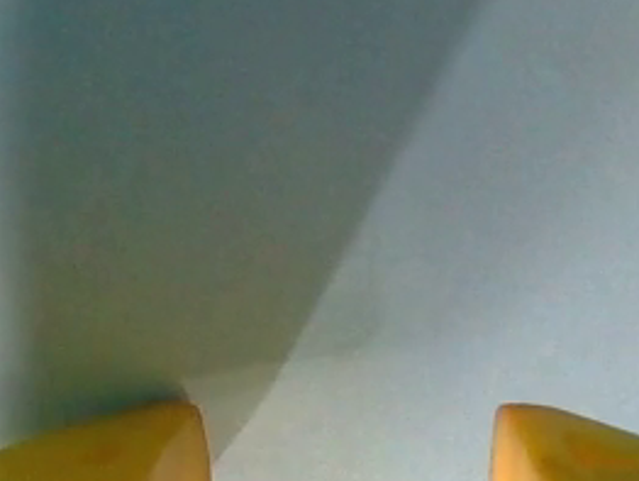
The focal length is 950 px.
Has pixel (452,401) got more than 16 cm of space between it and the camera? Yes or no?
no
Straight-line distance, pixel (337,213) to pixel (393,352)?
Roughly 2.0 cm.
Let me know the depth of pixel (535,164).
Depth: 10.3 cm.
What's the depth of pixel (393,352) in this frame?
Approximately 10.5 cm.
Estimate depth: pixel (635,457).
It's roughly 8.0 cm from the lens.
